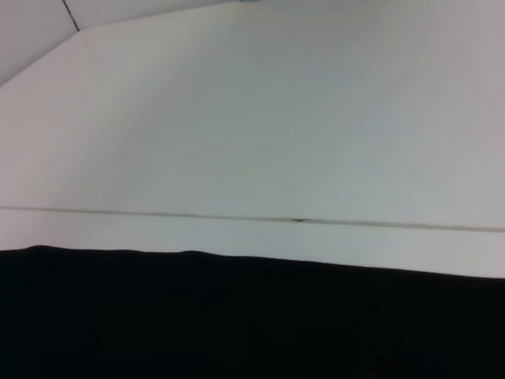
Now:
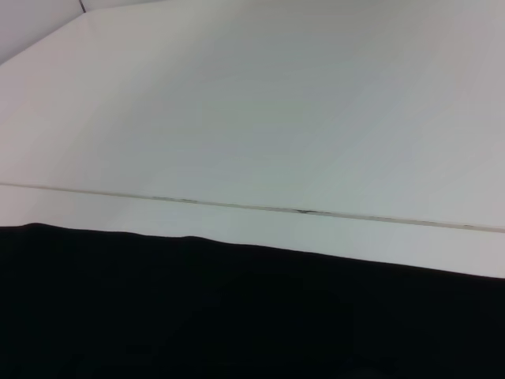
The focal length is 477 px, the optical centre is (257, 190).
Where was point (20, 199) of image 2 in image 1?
[22, 221]
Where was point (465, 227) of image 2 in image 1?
[460, 228]
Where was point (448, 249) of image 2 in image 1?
[444, 252]
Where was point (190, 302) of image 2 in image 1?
[192, 317]
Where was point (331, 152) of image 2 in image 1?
[326, 159]
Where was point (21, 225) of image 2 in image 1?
[24, 248]
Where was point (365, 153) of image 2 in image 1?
[359, 158]
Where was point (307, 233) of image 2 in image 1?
[304, 242]
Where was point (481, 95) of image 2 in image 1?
[472, 93]
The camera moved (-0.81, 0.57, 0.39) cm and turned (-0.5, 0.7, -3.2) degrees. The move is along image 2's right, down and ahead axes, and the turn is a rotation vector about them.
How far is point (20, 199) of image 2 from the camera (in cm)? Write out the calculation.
Same point in image 1: (22, 221)
Lens distortion: small
Without the rotation = (22, 221) rotated by (0.5, -0.7, 3.2) degrees = (14, 204)
Parallax in x = 14 - 20 = -6 px, too small to triangulate
Depth ≈ 48.9 cm
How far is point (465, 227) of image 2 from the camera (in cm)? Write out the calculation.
Same point in image 1: (460, 228)
Lens distortion: small
Without the rotation = (460, 228) rotated by (0.5, -0.7, 3.2) degrees = (451, 235)
Parallax in x = 451 - 465 = -14 px
Pixels from centre = 451 - 257 = 194 px
Depth = (focal length · move right - pixels from centre · move ahead) / parallax = (477 · (-0.81) - 194 · 0.39) / (-14) = (-386.37 - 75.66) / (-14) = -462.03 / (-14) = 33.0 cm
